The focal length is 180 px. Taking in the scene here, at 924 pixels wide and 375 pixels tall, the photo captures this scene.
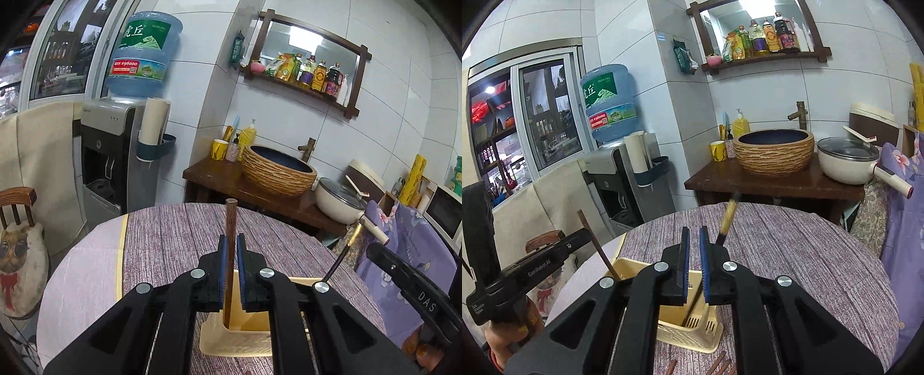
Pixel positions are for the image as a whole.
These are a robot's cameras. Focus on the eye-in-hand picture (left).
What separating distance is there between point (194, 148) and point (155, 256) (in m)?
0.57

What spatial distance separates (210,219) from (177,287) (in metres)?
0.42

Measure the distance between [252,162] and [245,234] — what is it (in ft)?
1.19

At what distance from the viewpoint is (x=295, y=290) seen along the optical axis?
0.209 feet

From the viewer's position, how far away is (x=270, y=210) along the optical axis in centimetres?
70.6

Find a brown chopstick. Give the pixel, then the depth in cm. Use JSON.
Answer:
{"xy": [230, 228], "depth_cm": 12.0}

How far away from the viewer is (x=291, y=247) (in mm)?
472

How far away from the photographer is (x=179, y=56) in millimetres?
591

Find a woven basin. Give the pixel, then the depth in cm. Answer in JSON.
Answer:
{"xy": [277, 173], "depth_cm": 68.2}

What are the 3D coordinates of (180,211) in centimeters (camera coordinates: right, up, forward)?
(-14.1, -4.8, 47.5)

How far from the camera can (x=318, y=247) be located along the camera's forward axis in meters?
0.50

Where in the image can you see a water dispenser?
(113, 156)

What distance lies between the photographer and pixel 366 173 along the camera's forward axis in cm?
75.9

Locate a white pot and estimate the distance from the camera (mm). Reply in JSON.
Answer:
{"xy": [338, 202], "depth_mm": 638}

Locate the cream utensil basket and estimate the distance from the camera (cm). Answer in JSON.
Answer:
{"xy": [239, 338], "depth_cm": 12.0}

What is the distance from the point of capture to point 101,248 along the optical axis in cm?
27.2

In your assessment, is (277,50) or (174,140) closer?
(174,140)

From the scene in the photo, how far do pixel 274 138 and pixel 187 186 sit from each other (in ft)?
1.94

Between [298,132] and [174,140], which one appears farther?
[298,132]

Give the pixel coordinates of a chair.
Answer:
(17,231)

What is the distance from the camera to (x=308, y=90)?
2.581 feet

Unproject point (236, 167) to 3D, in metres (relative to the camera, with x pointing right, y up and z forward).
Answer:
(0.027, 0.137, 0.939)

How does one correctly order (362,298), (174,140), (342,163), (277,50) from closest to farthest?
(362,298)
(174,140)
(277,50)
(342,163)
